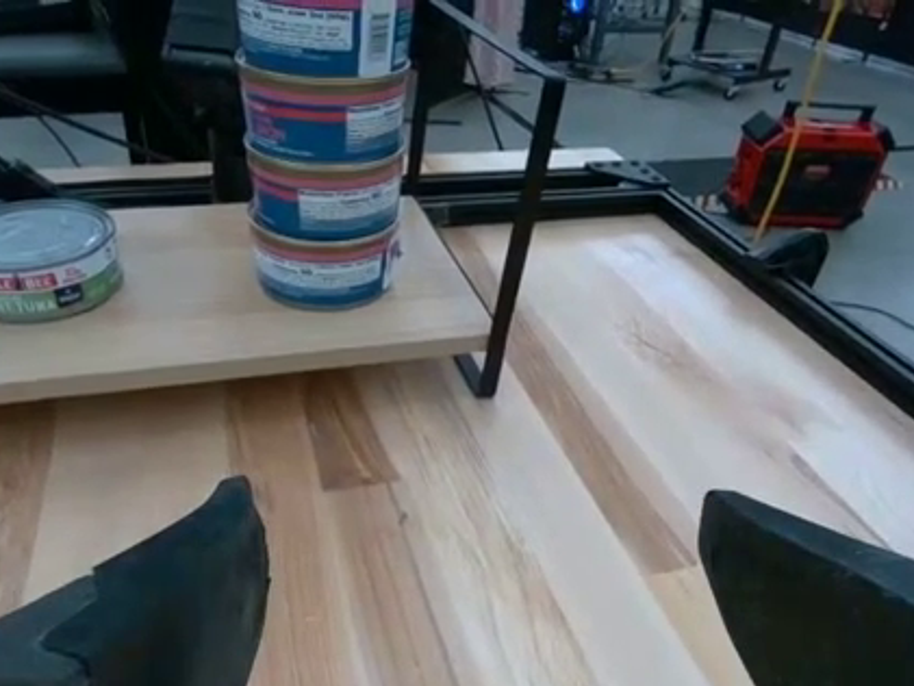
**Question:** The round green-labelled can, left or right of the fingertips, and how much? Roughly is fine.
**Answer:** 9 inches to the left

**Question:** Along the approach axis only, how far from the fingertips to the round green-labelled can? Roughly is fine.
**Answer:** 11 inches

